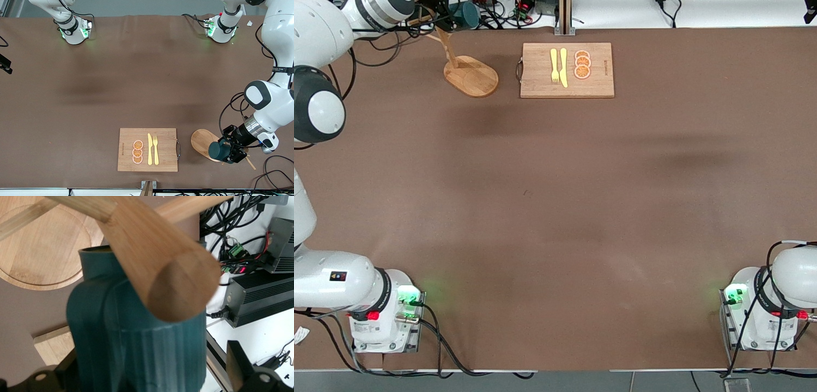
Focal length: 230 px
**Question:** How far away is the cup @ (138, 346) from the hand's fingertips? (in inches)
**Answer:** About 3.2 inches.

